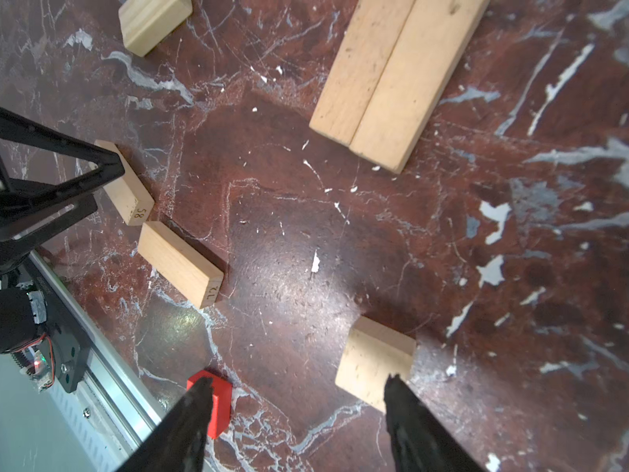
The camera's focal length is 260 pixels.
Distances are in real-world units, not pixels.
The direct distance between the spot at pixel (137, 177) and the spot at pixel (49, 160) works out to 0.164 meters.
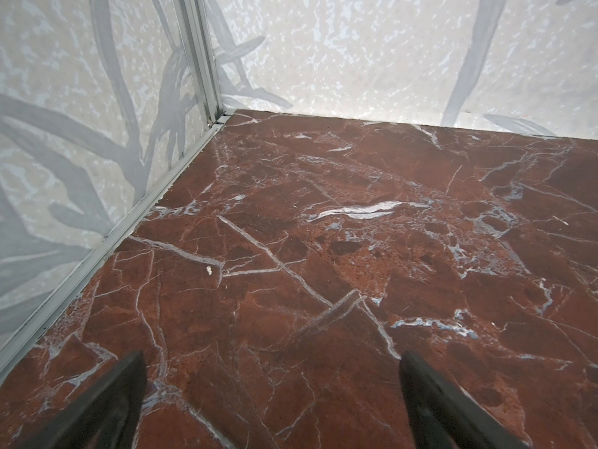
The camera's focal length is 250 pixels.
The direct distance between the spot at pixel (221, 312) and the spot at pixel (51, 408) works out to 0.115 meters.
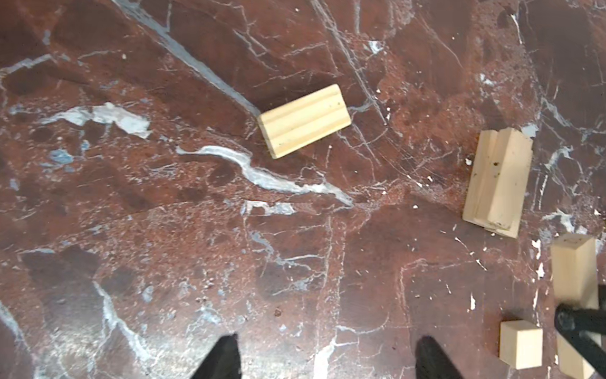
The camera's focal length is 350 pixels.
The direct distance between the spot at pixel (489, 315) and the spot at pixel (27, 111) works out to 0.366 meters.
